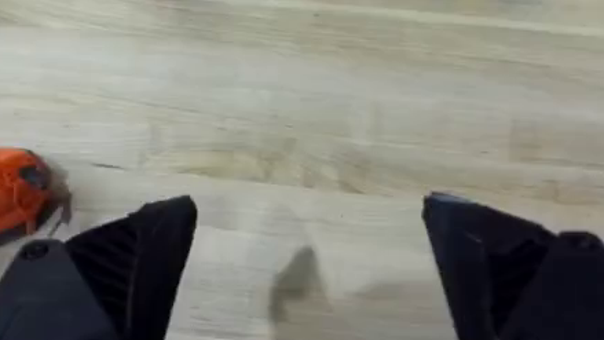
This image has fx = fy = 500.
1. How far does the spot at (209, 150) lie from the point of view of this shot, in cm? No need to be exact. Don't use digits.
forty-seven centimetres
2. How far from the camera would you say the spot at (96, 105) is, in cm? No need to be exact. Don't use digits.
forty-eight centimetres
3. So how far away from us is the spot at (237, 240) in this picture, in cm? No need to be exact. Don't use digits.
forty-four centimetres
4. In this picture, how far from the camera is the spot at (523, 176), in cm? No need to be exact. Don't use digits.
forty-four centimetres
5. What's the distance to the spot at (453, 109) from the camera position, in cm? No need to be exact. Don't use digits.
forty-seven centimetres
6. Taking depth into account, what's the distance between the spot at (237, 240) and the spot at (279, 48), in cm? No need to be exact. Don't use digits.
nineteen centimetres
